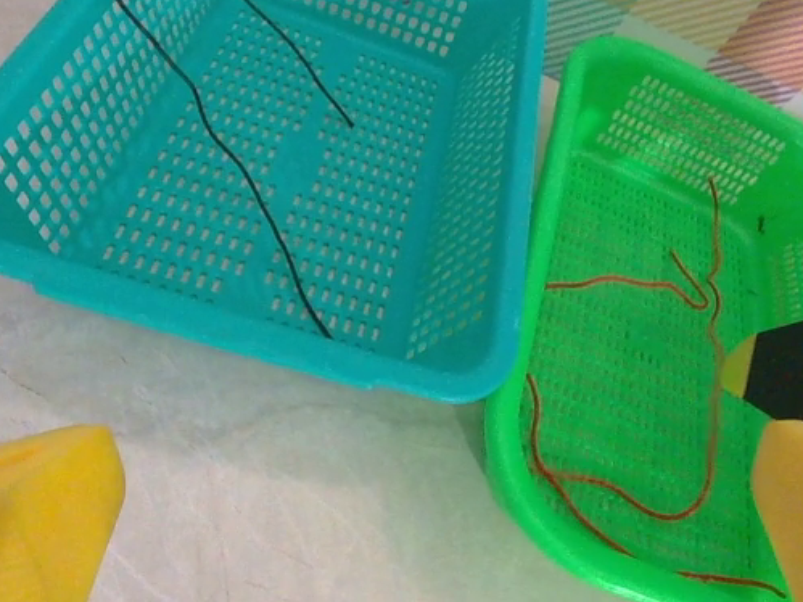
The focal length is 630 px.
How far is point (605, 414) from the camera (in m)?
0.406
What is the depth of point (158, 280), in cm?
36.0
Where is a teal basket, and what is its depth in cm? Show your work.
Position in the image: (81, 184)
Edges: (28, 36), (530, 185)
Span in the image = sqrt((530 - 28)^2 + (185 - 36)^2) = 524 px
True span ≈ 26.2 cm
Distance from the camera = focal length * true span / span in the image = 630 * 26.2 / 524 = 31.5 cm
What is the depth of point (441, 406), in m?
0.379
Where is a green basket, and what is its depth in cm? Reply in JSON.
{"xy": [618, 354], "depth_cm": 43.5}
